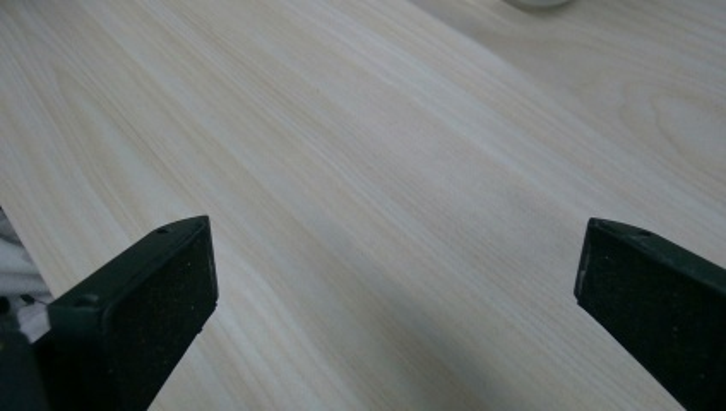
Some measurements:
### Tell me if the table near 360,172 is beyond 8 cm from the camera. It may not be in the frame, in which case answer not visible.
yes

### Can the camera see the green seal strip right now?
no

